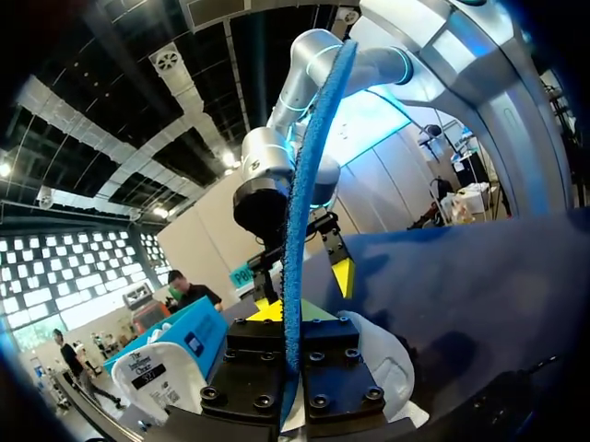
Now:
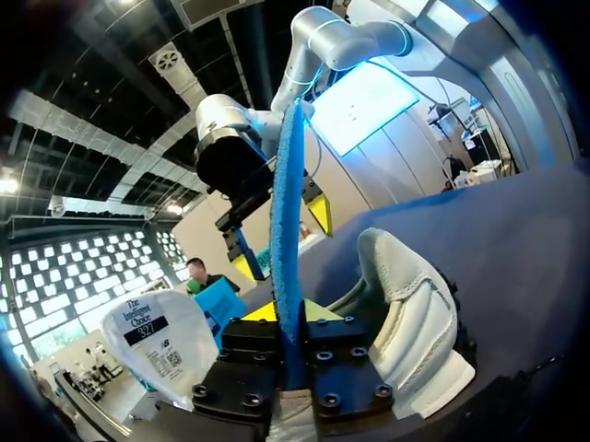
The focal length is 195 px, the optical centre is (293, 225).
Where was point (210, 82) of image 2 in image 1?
[206, 87]
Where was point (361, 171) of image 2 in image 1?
[348, 190]
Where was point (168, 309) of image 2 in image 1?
[165, 358]
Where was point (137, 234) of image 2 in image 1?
[122, 234]
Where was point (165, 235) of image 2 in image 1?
[149, 237]
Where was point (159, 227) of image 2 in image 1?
[143, 229]
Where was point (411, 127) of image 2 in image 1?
[401, 148]
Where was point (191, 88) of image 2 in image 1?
[187, 92]
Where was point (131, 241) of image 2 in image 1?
[115, 241]
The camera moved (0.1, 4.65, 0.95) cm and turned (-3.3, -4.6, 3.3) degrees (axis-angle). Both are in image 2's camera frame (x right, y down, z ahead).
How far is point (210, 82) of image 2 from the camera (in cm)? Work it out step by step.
Same point in image 1: (206, 87)
Lens distortion: too large to triangulate
Depth by eye: about 389.6 cm
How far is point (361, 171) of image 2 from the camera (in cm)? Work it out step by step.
Same point in image 1: (348, 190)
Lens distortion: small
Without the rotation = (348, 190) rotated by (3.3, 4.6, -3.3) degrees = (364, 173)
Shift in x = 364 - 361 = 3 px, too small to triangulate
Depth by eye: about 214.7 cm
